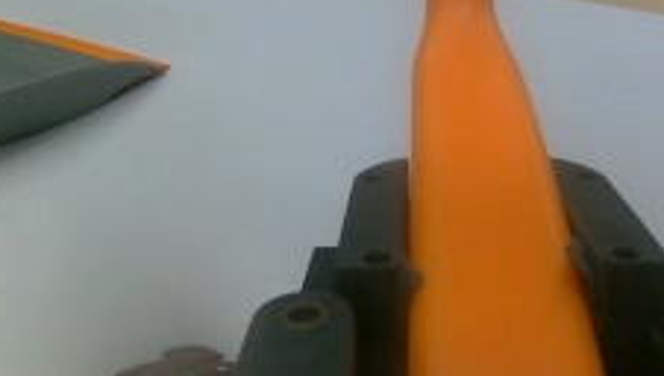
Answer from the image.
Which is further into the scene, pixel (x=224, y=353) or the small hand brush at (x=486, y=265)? pixel (x=224, y=353)
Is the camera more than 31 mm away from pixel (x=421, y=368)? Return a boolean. True
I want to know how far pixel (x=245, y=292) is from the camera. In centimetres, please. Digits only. 20.7
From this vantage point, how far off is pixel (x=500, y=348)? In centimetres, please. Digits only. 7.0
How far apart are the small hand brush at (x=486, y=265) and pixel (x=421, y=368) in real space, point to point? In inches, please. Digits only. 0.6
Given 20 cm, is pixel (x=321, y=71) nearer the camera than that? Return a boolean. False
